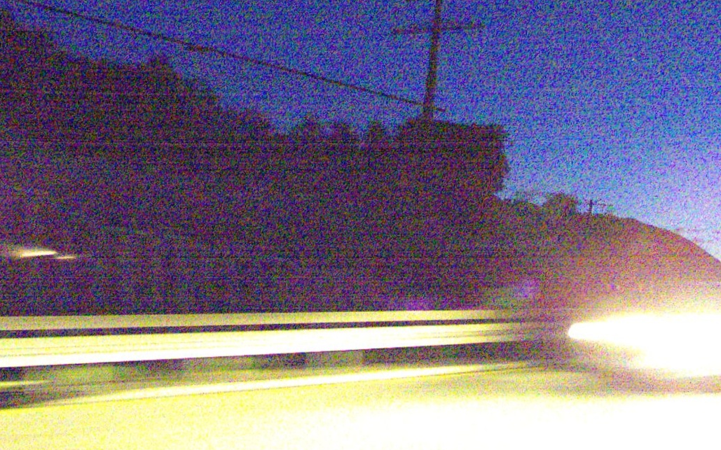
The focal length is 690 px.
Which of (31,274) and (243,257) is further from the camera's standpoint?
(243,257)

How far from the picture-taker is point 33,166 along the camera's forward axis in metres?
62.7

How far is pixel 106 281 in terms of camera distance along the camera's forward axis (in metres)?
51.9

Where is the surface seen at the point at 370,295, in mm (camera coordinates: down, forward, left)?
(7036, 71101, -832)

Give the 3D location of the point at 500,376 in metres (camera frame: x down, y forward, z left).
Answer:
(2.24, 10.81, -2.10)

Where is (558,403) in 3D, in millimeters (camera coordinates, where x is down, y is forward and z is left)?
(2101, 8679, -2370)

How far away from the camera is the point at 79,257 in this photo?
5087 centimetres

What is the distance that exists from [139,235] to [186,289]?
5.85 metres

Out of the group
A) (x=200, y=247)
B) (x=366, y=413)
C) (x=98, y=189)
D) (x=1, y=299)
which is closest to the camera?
(x=366, y=413)

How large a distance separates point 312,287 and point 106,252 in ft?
68.3

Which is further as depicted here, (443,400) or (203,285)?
(203,285)

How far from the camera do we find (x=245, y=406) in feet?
25.2

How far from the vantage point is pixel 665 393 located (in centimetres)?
984

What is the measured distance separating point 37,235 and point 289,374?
45.2 metres

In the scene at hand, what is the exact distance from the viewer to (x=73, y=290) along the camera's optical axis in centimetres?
4989

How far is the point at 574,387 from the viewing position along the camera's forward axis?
10.1 m

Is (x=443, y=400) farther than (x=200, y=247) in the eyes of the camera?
No

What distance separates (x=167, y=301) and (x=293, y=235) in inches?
1026

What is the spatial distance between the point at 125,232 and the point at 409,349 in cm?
4520

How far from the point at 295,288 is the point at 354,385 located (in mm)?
55361

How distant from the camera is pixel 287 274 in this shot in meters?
64.2

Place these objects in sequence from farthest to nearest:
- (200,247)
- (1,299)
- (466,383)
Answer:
(200,247) → (1,299) → (466,383)

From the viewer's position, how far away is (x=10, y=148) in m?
61.7
